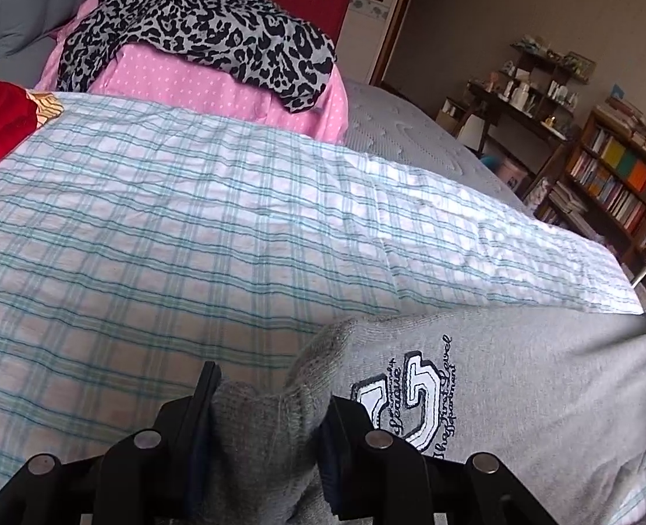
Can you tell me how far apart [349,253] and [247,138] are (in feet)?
0.665

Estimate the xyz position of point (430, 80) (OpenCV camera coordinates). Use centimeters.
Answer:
(144.9, -230.4, 404.4)

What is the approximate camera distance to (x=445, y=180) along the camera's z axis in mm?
545

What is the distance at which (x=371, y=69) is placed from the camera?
3467mm

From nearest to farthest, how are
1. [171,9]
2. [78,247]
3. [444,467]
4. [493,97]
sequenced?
[444,467]
[78,247]
[171,9]
[493,97]

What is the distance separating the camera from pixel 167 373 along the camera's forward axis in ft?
0.627

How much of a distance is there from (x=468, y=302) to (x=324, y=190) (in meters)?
0.214

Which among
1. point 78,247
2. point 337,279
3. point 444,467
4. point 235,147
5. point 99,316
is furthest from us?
point 235,147

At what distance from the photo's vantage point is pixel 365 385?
0.150m

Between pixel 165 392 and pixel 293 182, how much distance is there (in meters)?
0.286

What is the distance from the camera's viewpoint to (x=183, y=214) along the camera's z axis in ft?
1.024

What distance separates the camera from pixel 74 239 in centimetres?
23.1

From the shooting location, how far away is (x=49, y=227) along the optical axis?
22.7cm

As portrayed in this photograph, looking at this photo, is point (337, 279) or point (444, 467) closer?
point (444, 467)

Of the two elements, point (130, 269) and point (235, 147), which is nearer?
point (130, 269)

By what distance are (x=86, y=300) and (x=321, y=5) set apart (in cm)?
334.4

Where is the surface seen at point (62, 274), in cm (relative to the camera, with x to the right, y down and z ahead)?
(-18.1, 0.7, 20.3)

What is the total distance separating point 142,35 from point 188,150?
0.479 metres

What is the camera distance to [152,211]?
298mm

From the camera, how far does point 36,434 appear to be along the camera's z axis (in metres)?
0.123

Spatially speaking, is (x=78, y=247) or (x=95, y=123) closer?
(x=78, y=247)

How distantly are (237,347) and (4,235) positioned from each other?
20.8 cm

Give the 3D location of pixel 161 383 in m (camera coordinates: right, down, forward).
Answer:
(-0.092, 0.070, 0.184)
